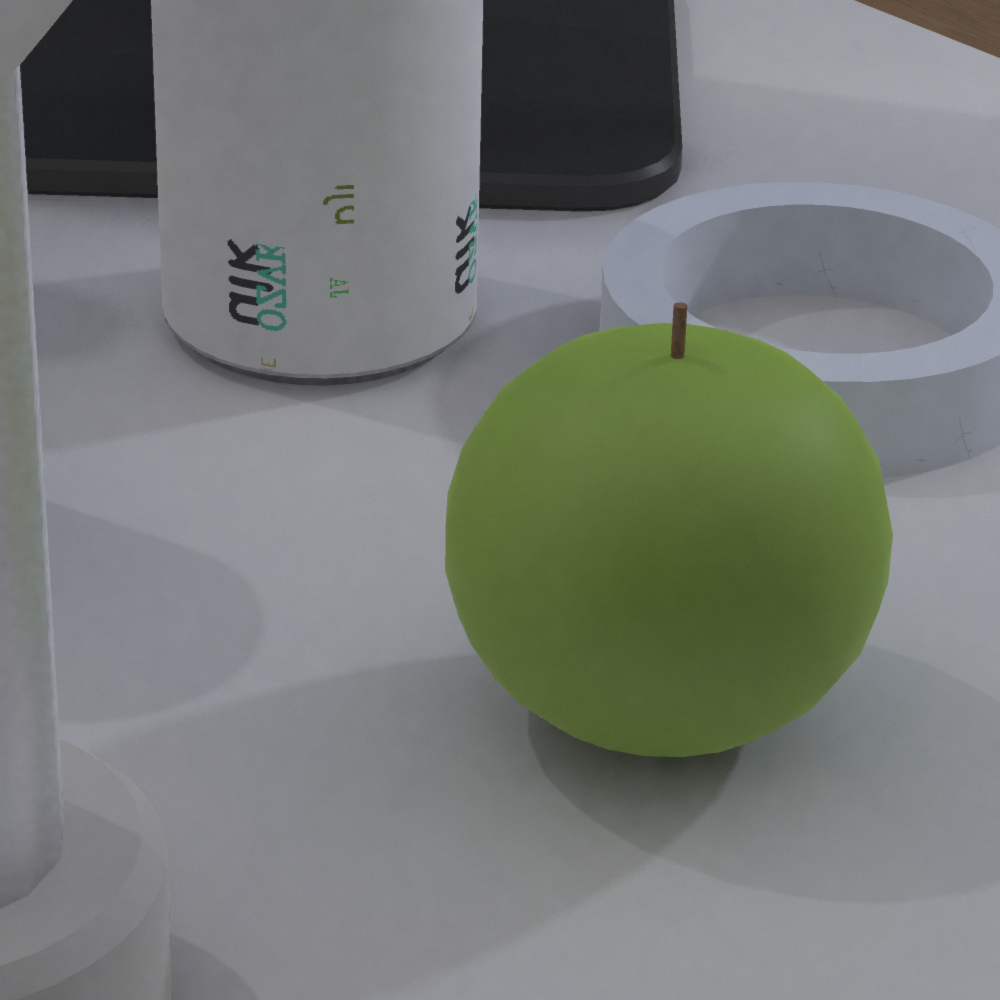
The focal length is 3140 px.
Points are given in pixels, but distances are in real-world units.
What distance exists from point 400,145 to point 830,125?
0.648ft

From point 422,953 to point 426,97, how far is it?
8.68 inches

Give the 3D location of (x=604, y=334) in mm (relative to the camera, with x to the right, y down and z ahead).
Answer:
(19, -31, 580)

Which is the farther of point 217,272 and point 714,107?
point 714,107

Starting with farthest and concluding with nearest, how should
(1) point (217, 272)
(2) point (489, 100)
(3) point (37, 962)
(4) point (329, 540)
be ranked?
(2) point (489, 100), (1) point (217, 272), (4) point (329, 540), (3) point (37, 962)

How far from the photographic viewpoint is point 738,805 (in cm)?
58.0

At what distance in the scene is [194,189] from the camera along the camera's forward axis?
698mm

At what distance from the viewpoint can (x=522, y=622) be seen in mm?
559

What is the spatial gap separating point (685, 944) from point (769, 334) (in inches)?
9.12

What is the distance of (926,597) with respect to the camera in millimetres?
643

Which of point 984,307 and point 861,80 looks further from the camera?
point 861,80

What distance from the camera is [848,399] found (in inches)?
26.54

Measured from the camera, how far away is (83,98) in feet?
2.717

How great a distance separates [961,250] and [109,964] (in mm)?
322

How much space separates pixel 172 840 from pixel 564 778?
7.4 centimetres

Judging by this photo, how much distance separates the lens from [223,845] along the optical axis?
0.566 m

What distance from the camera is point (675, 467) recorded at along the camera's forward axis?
54.8 centimetres

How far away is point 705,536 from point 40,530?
0.420 feet

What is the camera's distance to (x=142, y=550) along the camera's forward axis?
25.67 inches

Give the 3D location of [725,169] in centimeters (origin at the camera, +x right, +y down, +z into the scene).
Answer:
(5.9, -8.6, 82.2)

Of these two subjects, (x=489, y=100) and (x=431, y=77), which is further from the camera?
(x=489, y=100)

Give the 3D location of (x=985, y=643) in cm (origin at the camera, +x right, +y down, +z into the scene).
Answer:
(9.7, 2.9, 62.9)

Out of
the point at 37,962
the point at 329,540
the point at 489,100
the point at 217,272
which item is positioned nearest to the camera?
the point at 37,962
